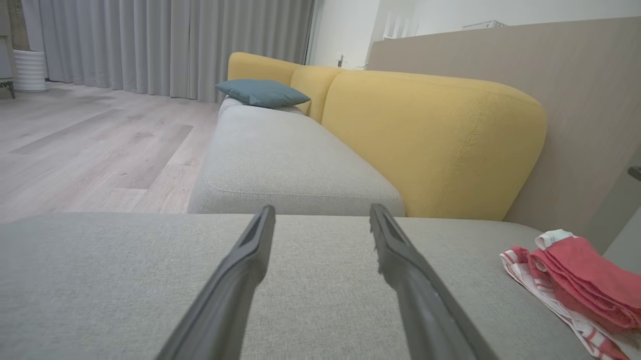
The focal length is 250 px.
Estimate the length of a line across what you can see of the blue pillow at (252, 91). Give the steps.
True span ~ 65.7 cm
Endpoints: (215, 86), (310, 99)
Span in the image = sqrt((310 - 215)**2 + (99 - 86)**2) = 96 px
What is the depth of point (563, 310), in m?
0.292
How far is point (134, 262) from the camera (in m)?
0.259
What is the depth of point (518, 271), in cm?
34.4
